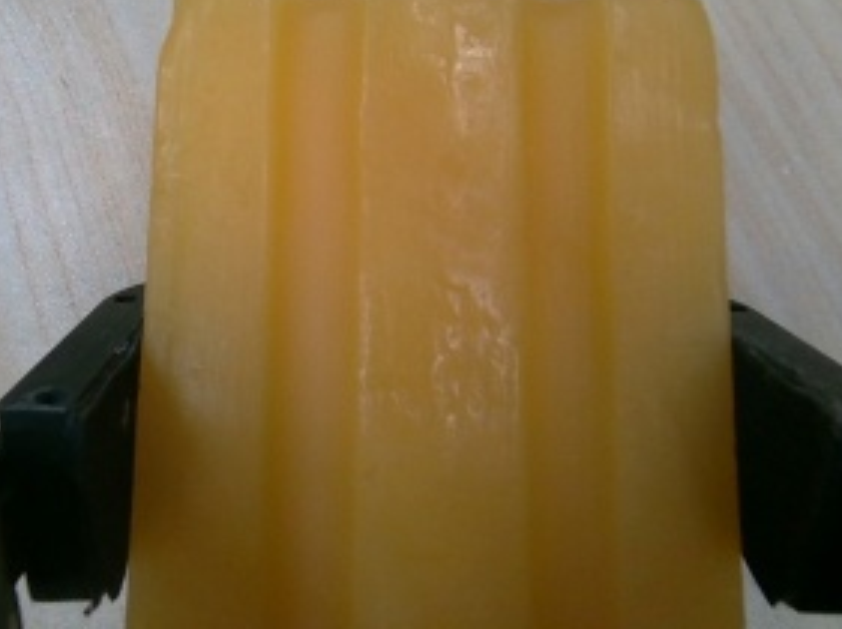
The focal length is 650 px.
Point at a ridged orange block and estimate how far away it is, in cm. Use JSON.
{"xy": [435, 405], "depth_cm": 7.0}
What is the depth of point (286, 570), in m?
0.071
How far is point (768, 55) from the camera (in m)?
0.114
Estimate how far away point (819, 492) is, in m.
0.064
